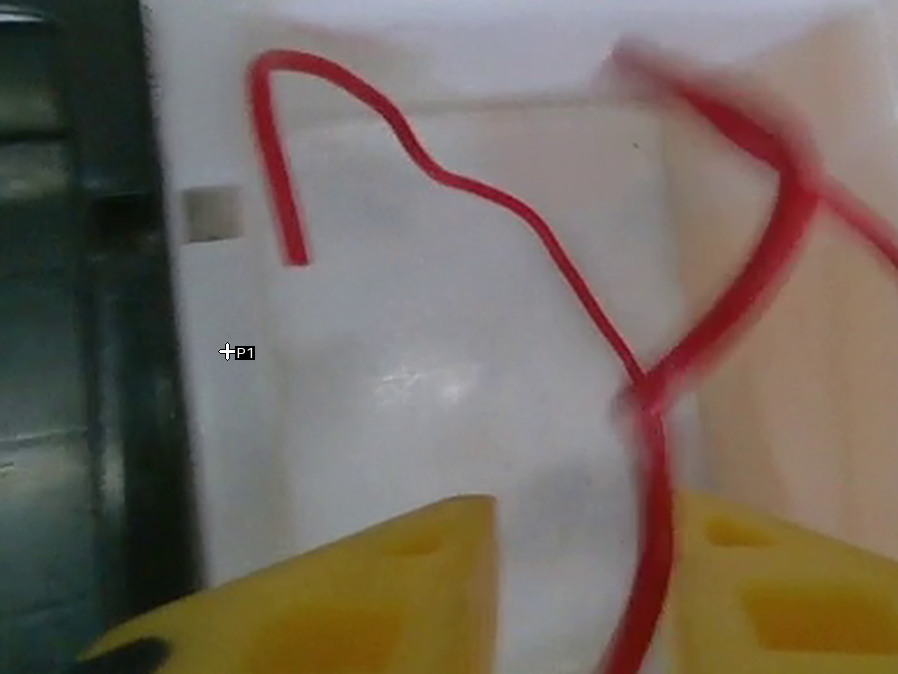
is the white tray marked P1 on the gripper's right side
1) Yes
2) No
2) No
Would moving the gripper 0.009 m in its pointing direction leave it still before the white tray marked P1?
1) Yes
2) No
1) Yes
